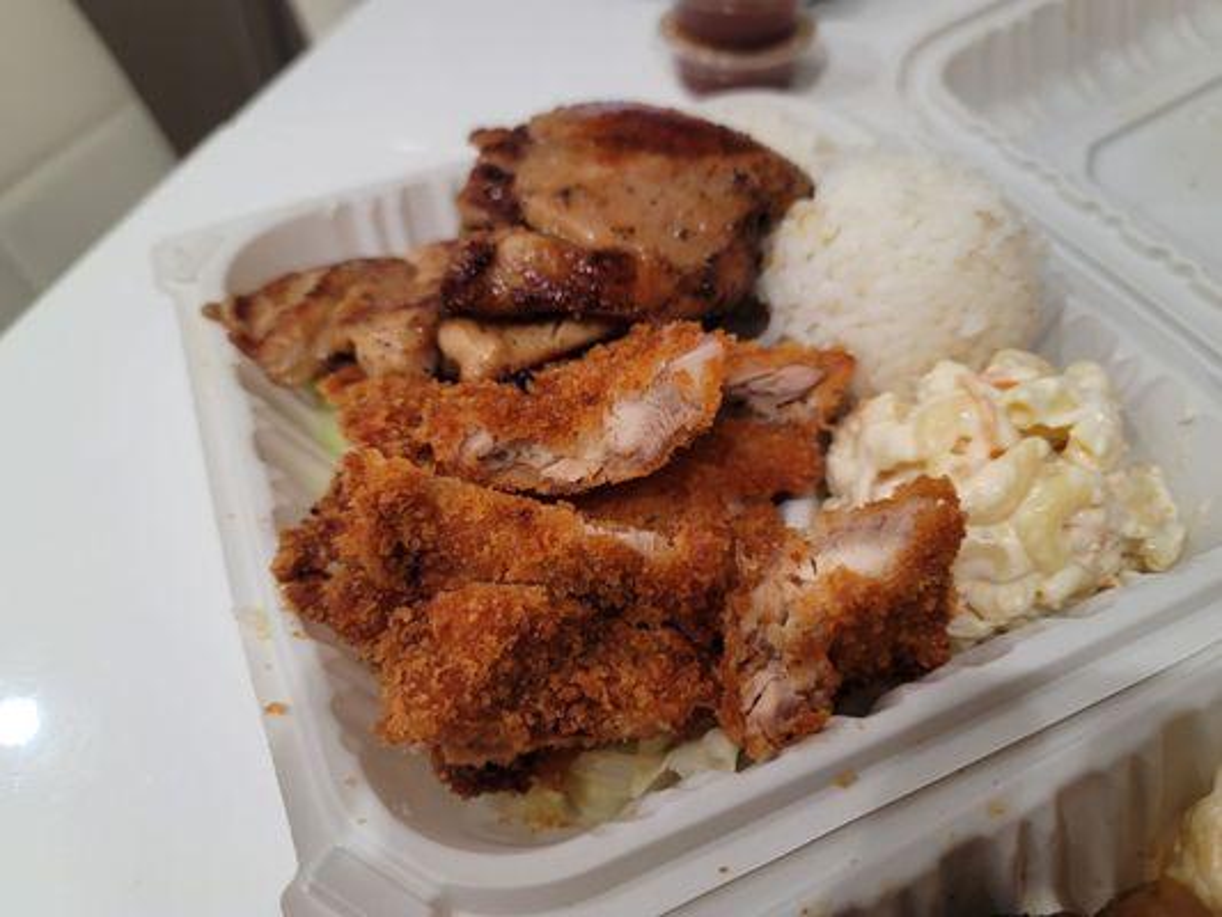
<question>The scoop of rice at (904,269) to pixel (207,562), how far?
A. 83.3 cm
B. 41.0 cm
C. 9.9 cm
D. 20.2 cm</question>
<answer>D</answer>
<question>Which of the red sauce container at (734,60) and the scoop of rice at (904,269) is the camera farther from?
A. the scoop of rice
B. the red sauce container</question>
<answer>B</answer>
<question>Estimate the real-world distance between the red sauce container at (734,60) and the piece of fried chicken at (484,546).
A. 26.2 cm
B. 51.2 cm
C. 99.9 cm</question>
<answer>A</answer>
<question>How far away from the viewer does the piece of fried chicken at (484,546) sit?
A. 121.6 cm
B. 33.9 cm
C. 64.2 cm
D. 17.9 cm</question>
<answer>B</answer>
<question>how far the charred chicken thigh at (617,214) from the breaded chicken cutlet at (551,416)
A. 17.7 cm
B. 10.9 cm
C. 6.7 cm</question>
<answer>C</answer>
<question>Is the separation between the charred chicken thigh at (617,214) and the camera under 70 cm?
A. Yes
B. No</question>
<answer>A</answer>
